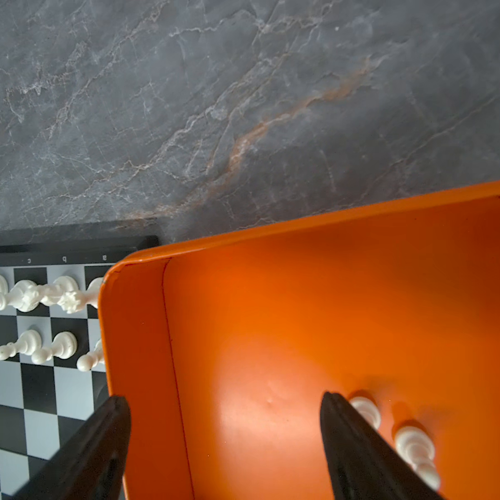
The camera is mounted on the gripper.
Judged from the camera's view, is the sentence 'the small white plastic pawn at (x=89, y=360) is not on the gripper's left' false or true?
false

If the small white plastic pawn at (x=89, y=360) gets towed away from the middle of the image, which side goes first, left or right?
left

